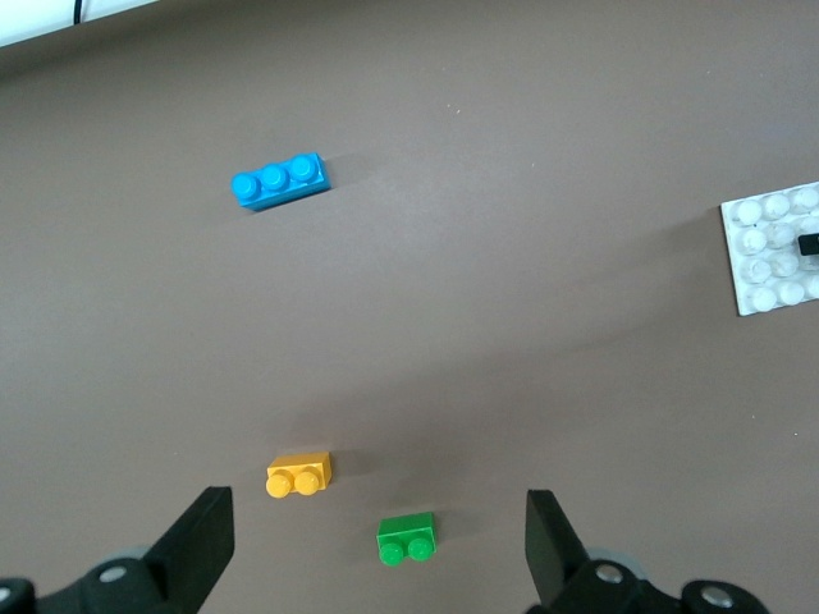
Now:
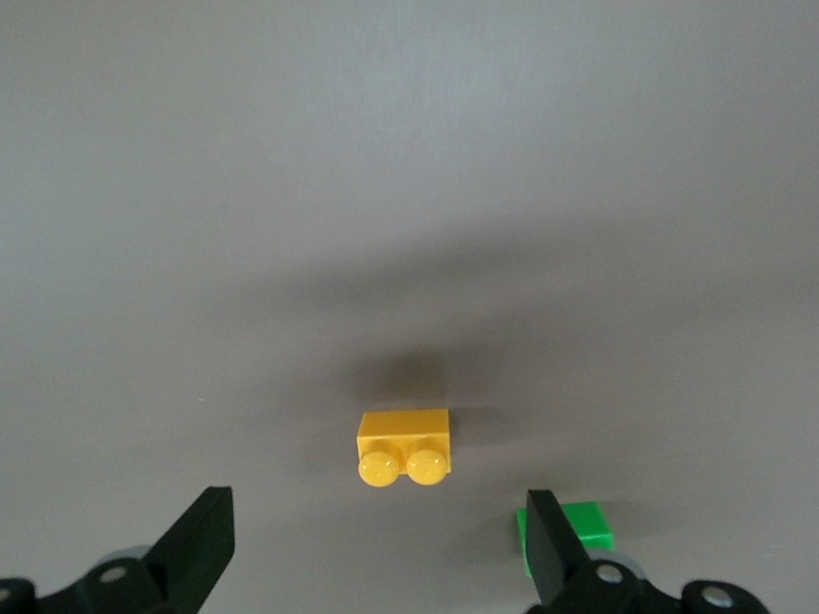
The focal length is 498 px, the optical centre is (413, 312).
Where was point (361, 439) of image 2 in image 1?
[270, 469]
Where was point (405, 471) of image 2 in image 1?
[295, 488]
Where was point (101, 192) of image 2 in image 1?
[125, 330]
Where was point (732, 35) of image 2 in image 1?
[460, 235]
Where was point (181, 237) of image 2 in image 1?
[169, 353]
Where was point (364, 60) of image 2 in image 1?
[269, 256]
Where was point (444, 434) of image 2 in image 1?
[320, 463]
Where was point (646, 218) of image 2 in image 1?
[432, 331]
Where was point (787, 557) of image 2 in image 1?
hidden
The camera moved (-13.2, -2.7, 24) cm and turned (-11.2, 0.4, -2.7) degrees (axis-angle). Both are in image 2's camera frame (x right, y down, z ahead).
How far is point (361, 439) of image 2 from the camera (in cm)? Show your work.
In image 1: (270, 469)
Lens distortion: small
Without the rotation = (270, 469) rotated by (11.2, -0.4, 2.7) degrees = (267, 361)
Shift in x = 267 - 361 = -94 px
Pixels from centre = 267 - 413 = -146 px
Depth = (focal length * move right - pixels from centre * move ahead) / shift = (498 * (-13.2) - (-146) * 24) / (-94) = (-6573.6 - (-3504)) / (-94) = -3069.6 / (-94) = 32.7 cm
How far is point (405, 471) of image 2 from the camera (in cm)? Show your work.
In image 1: (295, 488)
Lens distortion: small
Without the rotation = (295, 488) rotated by (11.2, -0.4, 2.7) degrees = (291, 379)
Shift in x = 291 - 405 = -114 px
Pixels from centre = 291 - 413 = -122 px
Depth = (focal length * move right - pixels from centre * move ahead) / shift = (498 * (-13.2) - (-122) * 24) / (-114) = (-6573.6 - (-2928)) / (-114) = -3645.6 / (-114) = 32.0 cm
